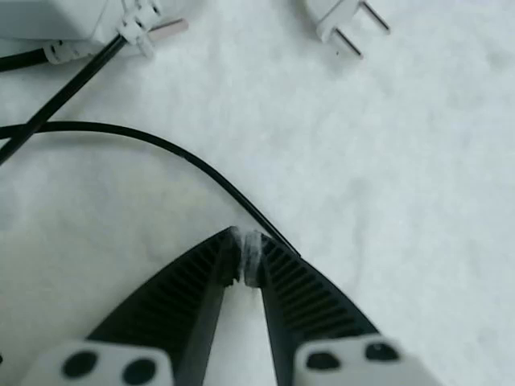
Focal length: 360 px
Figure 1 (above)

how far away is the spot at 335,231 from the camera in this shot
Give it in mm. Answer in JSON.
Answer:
{"value_mm": 135}
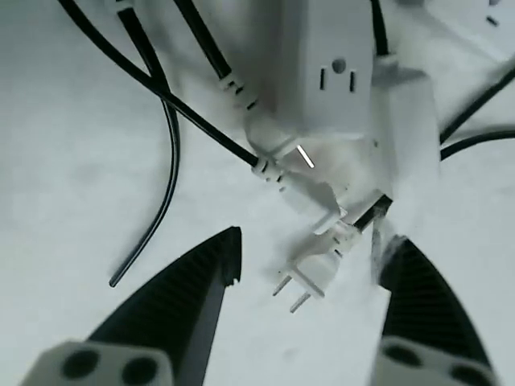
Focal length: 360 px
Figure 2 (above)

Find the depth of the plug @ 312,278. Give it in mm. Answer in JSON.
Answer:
{"value_mm": 177}
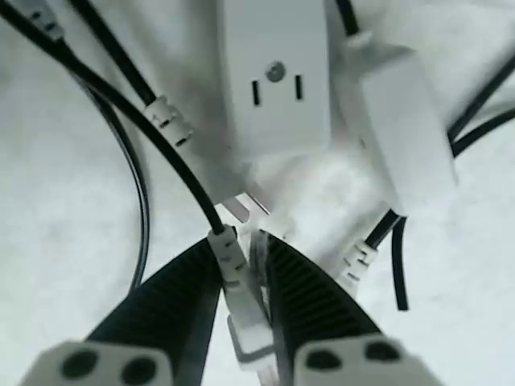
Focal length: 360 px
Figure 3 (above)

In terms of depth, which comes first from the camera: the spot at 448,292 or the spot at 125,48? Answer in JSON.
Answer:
{"value": "spot at 125,48"}
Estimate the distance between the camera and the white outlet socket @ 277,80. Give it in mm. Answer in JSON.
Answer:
{"value_mm": 102}
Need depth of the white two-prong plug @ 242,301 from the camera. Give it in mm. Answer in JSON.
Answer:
{"value_mm": 118}
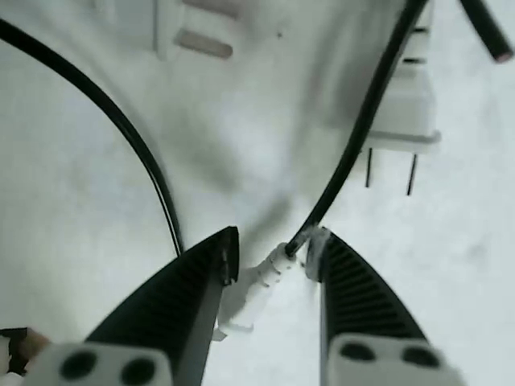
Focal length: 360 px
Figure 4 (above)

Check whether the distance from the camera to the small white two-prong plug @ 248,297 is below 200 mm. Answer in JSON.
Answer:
{"value": true}
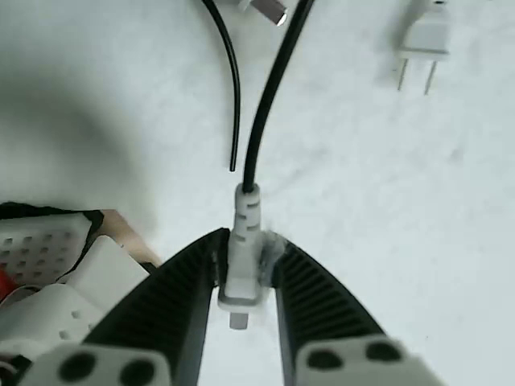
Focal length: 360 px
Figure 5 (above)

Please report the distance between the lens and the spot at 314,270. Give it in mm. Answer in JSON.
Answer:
{"value_mm": 110}
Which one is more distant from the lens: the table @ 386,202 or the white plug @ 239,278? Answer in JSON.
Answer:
{"value": "table"}
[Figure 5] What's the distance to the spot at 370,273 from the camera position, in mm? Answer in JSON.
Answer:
{"value_mm": 236}
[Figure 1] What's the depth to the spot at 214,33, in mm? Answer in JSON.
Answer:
{"value_mm": 141}
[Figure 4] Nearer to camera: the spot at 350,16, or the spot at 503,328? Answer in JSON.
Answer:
{"value": "spot at 350,16"}
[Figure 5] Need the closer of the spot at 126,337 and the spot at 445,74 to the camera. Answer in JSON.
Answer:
{"value": "spot at 126,337"}
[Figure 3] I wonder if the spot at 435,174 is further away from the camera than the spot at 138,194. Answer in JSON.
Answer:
{"value": false}
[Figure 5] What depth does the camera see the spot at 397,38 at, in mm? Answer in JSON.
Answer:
{"value_mm": 176}
